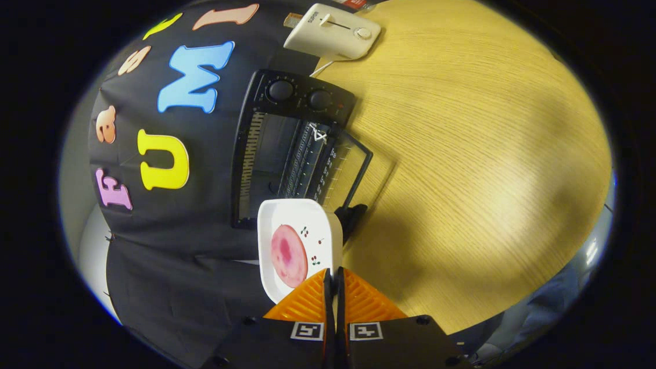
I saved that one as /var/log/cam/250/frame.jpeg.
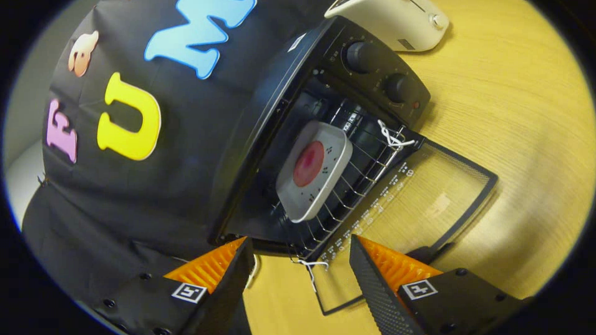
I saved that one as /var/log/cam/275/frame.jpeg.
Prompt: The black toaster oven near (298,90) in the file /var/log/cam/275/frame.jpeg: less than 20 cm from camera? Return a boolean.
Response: True

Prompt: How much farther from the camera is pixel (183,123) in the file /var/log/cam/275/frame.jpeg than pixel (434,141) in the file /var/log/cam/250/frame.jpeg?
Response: 41.6 cm

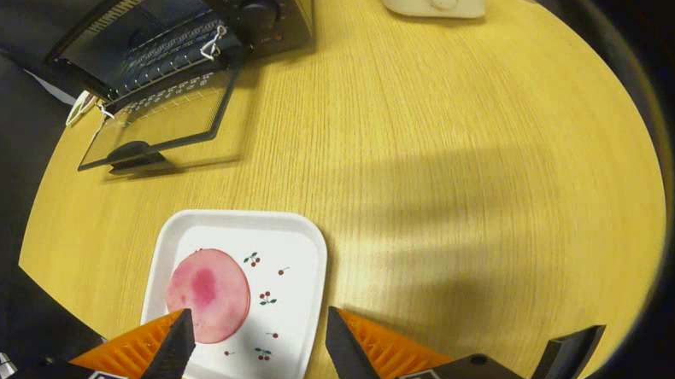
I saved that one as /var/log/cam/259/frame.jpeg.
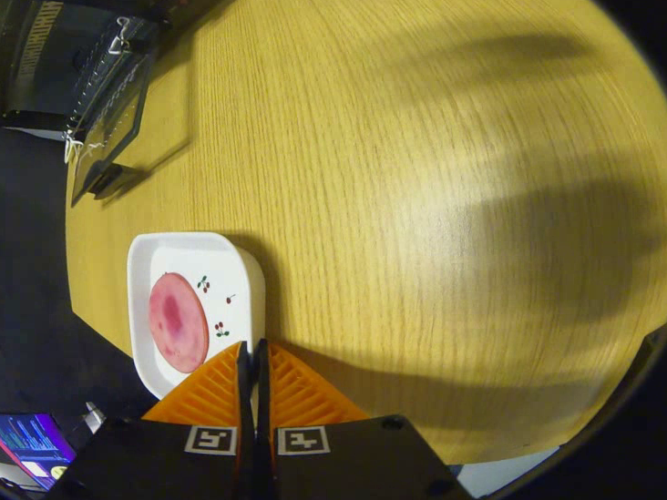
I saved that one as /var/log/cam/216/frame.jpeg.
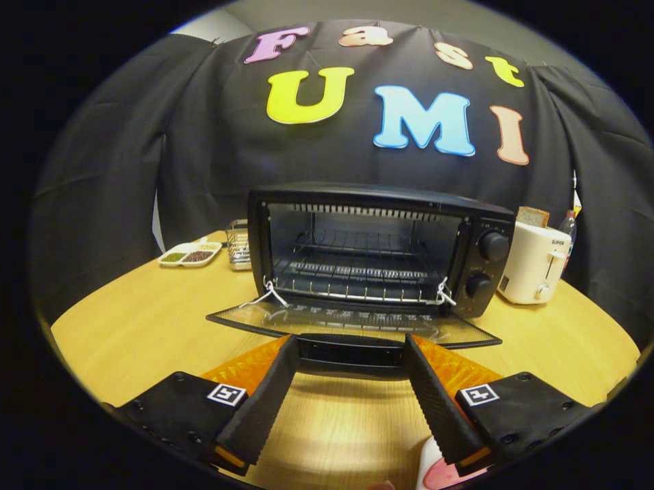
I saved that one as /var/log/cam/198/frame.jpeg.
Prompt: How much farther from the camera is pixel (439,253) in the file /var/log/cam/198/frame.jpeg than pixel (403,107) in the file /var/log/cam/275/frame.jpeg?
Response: 7.8 cm

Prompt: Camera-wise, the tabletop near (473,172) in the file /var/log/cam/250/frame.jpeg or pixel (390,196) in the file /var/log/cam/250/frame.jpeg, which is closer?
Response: The tabletop near (473,172) in the file /var/log/cam/250/frame.jpeg

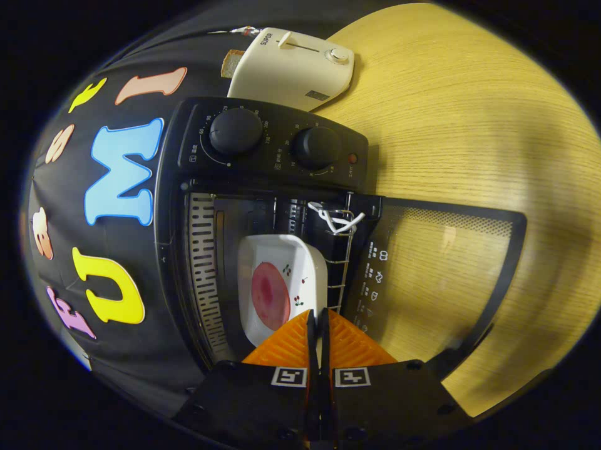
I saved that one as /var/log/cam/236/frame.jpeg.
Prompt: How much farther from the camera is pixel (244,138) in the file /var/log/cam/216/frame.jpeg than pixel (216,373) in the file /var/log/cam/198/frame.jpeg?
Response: 7.8 cm

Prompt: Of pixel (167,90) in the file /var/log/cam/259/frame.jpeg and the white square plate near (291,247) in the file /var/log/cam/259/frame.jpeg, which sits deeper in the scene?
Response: Pixel (167,90) in the file /var/log/cam/259/frame.jpeg

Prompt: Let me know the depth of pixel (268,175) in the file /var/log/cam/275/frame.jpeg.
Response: Around 42.1 cm

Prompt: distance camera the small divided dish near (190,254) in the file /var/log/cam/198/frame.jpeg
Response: Around 48.6 cm

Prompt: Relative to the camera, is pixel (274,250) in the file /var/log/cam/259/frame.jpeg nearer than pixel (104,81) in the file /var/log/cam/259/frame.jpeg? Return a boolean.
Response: True

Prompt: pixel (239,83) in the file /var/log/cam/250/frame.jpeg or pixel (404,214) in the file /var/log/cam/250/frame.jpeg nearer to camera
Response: Pixel (404,214) in the file /var/log/cam/250/frame.jpeg

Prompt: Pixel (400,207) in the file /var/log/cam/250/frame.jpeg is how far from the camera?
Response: Around 22.0 cm

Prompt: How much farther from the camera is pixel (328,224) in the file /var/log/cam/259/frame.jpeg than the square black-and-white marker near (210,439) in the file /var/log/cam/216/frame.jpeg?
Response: 13.4 cm

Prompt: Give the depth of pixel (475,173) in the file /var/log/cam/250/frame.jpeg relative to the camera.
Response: Around 13.8 cm

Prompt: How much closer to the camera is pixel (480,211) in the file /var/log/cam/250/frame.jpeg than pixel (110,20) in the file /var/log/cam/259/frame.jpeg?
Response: 6.0 cm

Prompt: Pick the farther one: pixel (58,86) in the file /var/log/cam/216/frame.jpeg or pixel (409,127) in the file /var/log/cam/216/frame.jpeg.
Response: Pixel (58,86) in the file /var/log/cam/216/frame.jpeg

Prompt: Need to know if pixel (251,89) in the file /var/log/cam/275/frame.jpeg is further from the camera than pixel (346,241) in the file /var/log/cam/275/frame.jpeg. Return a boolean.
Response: True

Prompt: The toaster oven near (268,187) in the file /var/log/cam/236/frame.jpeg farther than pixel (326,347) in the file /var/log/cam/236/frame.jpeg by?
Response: Around 6.6 cm

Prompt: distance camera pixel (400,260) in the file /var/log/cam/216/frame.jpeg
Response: Around 12.0 cm

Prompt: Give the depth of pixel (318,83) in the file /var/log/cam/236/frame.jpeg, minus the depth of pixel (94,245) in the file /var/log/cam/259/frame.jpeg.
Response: -4.8 cm

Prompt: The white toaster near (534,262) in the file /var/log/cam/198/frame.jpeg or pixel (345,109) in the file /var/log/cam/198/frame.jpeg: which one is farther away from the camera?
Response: Pixel (345,109) in the file /var/log/cam/198/frame.jpeg

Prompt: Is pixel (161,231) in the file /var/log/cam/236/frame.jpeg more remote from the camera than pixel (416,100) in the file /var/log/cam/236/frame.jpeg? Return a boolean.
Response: False

